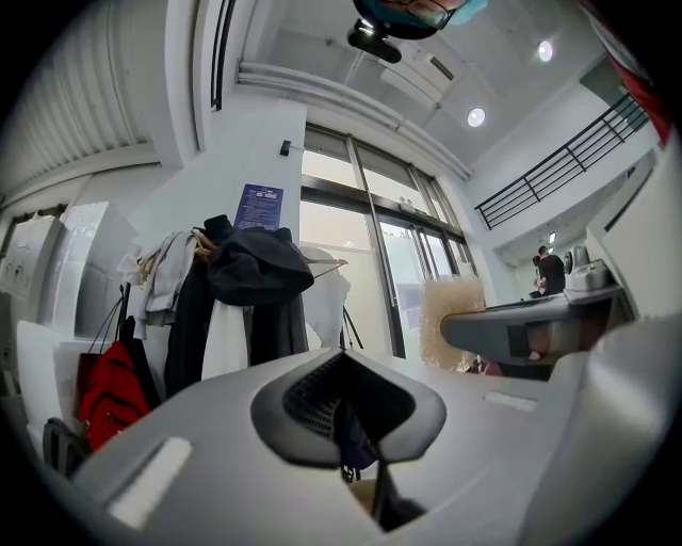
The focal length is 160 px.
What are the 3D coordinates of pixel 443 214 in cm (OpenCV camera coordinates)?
(254.4, -134.6, 335.9)

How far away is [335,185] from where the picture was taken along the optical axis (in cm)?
185.1

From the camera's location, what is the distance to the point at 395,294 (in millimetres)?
1710

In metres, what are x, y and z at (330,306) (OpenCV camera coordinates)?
(-0.038, 0.173, 0.749)

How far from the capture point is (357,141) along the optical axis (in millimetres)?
2846

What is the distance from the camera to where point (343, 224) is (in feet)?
6.082

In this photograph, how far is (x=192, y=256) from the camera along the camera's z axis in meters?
0.522

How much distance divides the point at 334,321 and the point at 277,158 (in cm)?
153.7

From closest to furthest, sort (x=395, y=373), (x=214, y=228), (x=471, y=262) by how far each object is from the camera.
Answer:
(x=395, y=373) → (x=214, y=228) → (x=471, y=262)

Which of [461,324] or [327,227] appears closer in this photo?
[461,324]

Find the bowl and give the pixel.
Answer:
[362, 497]

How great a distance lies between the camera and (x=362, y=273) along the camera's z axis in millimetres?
1674

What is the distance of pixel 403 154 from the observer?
10.636 ft

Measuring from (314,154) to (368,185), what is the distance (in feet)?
3.185

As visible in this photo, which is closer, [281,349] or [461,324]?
[461,324]

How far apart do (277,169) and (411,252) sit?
6.377ft

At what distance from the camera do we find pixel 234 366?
1.188 feet

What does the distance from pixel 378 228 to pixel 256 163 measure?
149.6 centimetres
